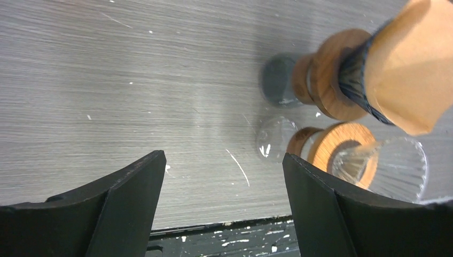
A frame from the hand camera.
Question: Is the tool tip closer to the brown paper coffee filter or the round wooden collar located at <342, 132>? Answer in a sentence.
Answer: My pick is the round wooden collar.

